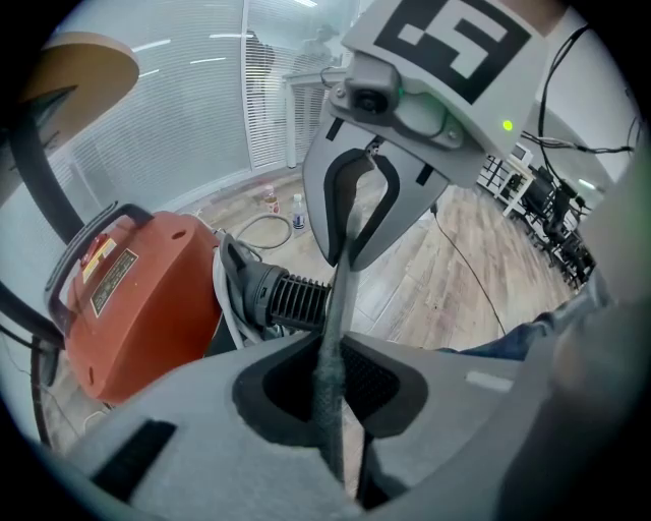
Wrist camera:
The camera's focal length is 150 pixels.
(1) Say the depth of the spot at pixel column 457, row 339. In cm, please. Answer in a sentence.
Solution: The spot at pixel column 457, row 339 sits about 45.9 cm away.
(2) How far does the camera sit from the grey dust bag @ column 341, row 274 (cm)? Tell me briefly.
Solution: Somewhere near 11.7 cm.
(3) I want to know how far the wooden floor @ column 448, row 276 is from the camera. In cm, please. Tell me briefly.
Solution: Maybe 65.5 cm.
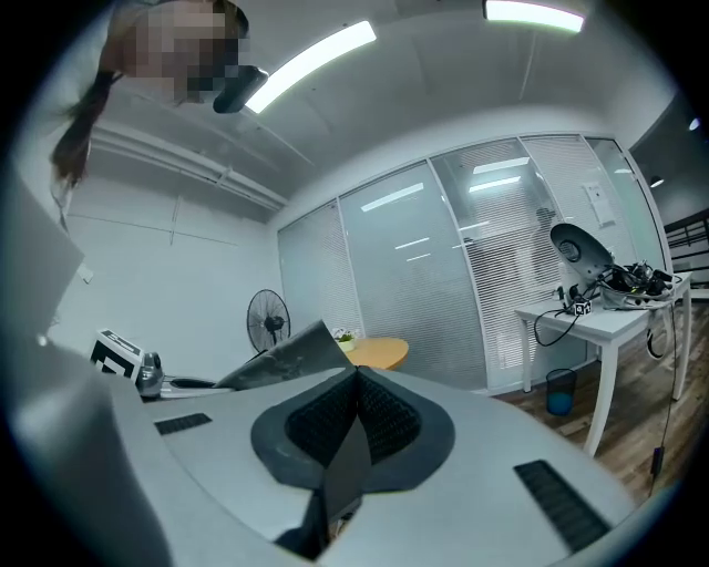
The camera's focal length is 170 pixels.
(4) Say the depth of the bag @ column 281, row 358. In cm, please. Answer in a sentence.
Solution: The bag @ column 281, row 358 sits about 20.8 cm away.
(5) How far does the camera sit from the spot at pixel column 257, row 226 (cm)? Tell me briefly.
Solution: Somewhere near 216.3 cm.
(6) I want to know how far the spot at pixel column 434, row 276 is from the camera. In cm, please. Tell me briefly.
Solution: Maybe 140.7 cm.
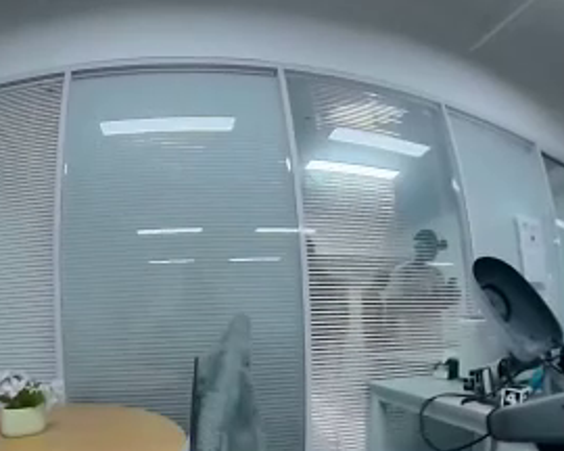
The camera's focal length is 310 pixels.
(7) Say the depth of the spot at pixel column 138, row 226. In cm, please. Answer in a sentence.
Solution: The spot at pixel column 138, row 226 sits about 129.1 cm away.
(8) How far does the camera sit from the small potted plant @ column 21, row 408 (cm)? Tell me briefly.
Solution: Somewhere near 53.4 cm.
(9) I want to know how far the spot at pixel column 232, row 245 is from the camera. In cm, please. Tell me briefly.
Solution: Maybe 140.1 cm.
